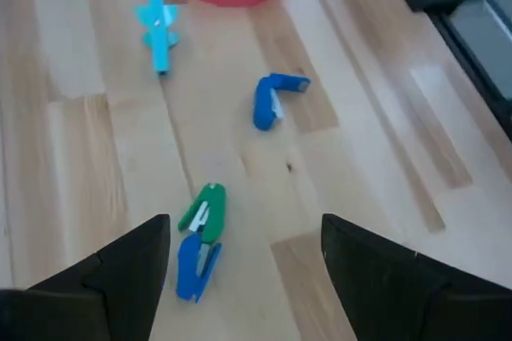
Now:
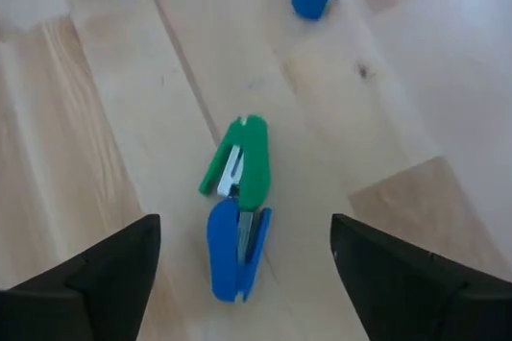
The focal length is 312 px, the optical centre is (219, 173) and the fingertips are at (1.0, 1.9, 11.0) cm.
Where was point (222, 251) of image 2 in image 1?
[186, 267]
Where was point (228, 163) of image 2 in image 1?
[198, 212]
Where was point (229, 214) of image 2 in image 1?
[194, 244]
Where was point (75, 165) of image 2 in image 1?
[91, 195]
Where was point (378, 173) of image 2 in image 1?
[290, 232]
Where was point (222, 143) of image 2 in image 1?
[196, 198]
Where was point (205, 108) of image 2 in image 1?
[187, 172]
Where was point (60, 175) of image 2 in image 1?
[79, 200]
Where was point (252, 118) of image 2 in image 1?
[218, 185]
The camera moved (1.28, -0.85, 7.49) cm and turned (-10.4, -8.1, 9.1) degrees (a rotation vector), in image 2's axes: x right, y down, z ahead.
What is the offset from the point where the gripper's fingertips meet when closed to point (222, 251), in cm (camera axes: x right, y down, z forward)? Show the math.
Same point in image 1: (186, 267)
Lens distortion: small
Without the rotation = (186, 267) rotated by (10.4, 8.1, -9.1) degrees = (241, 208)
Parallax in y = 208 - 251 = -43 px
Pixels from centre = 208 - 173 = 35 px
Depth = (focal length * move down - pixels from centre * move ahead) / parallax = (312 * (-0.85) - 35 * 7.49) / (-43) = (-265.2 - 262.15) / (-43) = -527.35 / (-43) = 12.3 cm
Right of the camera = (x - centre x) * depth / focal length = (222 - 219) * 12.3 / 312 = 0.1 cm
Down from the camera = (y - centre y) * depth / focal length = (251 - 173) * 12.3 / 312 = 3.1 cm
Offset = (right, down, depth) - fingertips = (0.1, 3.1, 12.3) - (1.0, 1.9, 11.0) = (-0.9, 1.2, 1.3) cm
Between the fingers? maybe
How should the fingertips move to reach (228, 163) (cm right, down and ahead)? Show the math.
Same point in image 1: (198, 212)
Lens distortion: small
Without the rotation = (198, 212) rotated by (10.4, 8.1, -9.1) degrees = (244, 155)
Parallax in x = 244 - 228 = 16 px
Pixels from centre = 244 - 219 = 25 px
Depth = (focal length * move right - pixels from centre * move ahead) / parallax = (312 * 1.28 - 25 * 7.49) / 16 = (399.36 - 187.25) / 16 = 212.11 / 16 = 13.3 cm
Right of the camera = (x - centre x) * depth / focal length = (228 - 219) * 13.3 / 312 = 0.4 cm
Down from the camera = (y - centre y) * depth / focal length = (163 - 173) * 13.3 / 312 = -0.4 cm
Offset = (right, down, depth) - fingertips = (0.4, -0.4, 13.3) - (1.0, 1.9, 11.0) = (-0.6, -2.3, 2.3) cm
Between the fingers? no
